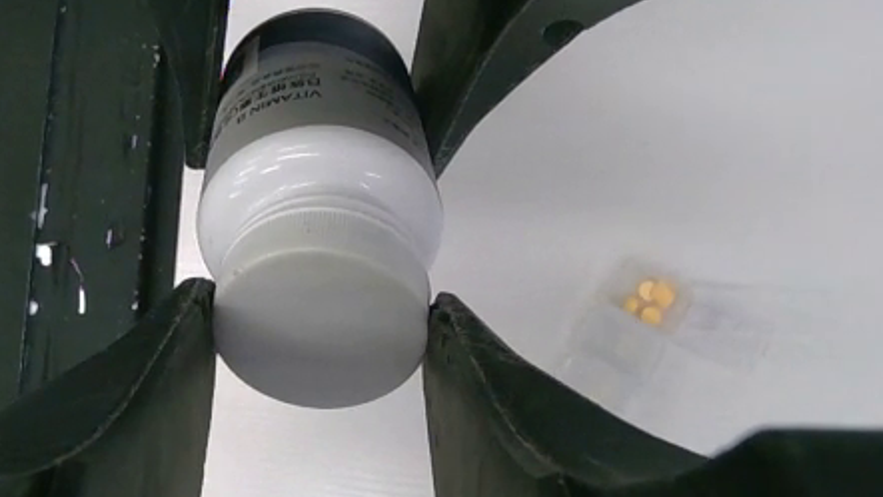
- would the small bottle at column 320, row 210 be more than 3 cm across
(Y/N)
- Y
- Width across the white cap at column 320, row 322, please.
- 3.7 cm
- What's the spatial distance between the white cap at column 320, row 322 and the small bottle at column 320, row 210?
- 2.0 cm
